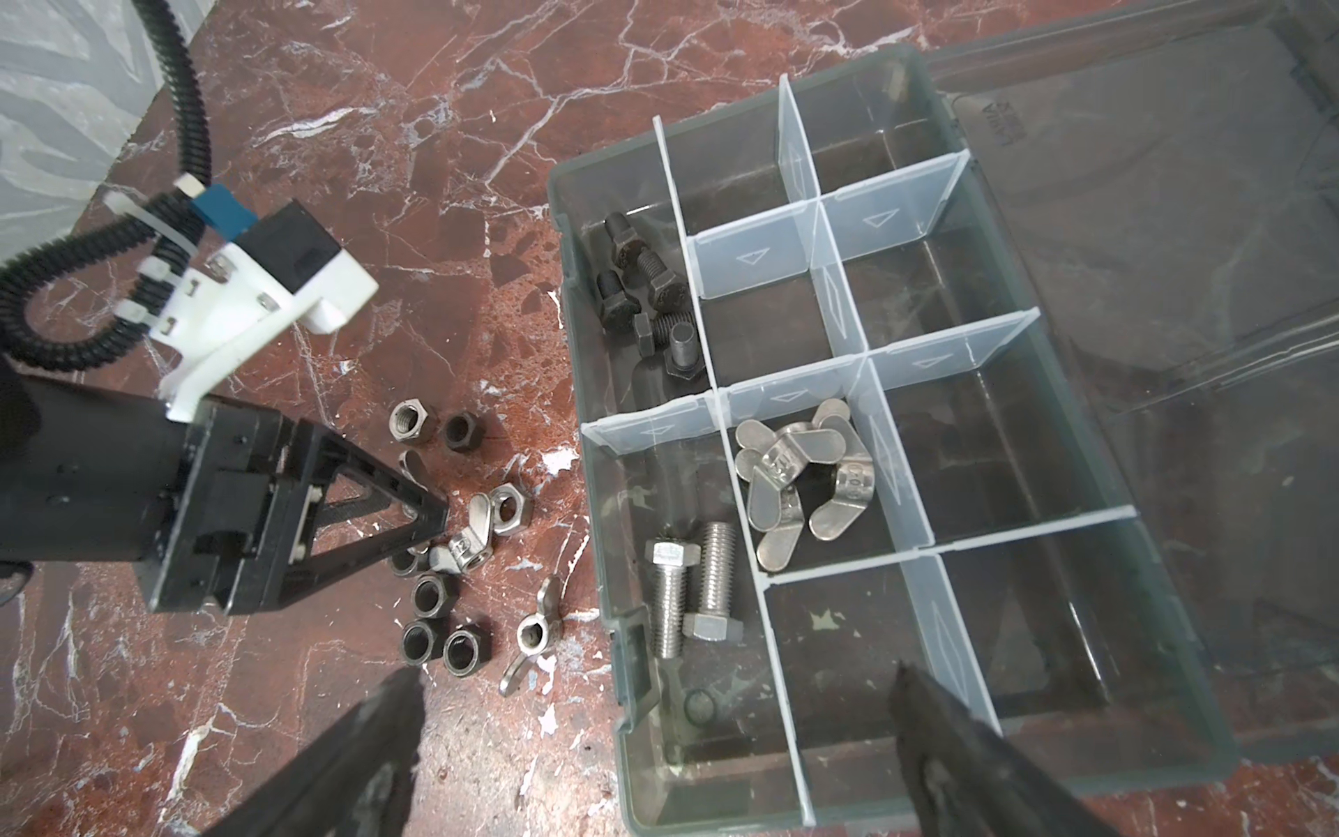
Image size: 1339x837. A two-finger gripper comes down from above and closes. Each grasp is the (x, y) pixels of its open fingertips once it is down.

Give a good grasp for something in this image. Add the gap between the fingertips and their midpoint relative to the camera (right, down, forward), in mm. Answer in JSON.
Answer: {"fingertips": [[416, 455], [418, 393]], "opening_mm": 39, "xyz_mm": [-146, 2, 294]}

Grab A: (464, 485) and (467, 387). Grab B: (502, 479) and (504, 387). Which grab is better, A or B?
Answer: A

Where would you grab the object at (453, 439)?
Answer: [[451, 470], [484, 399]]

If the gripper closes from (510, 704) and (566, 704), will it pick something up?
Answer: No

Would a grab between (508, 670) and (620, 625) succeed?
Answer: No

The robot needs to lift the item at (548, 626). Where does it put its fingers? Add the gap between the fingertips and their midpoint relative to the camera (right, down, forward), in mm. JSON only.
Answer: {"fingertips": [[509, 613], [578, 615]], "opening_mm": 38, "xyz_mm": [-56, 93, 243]}

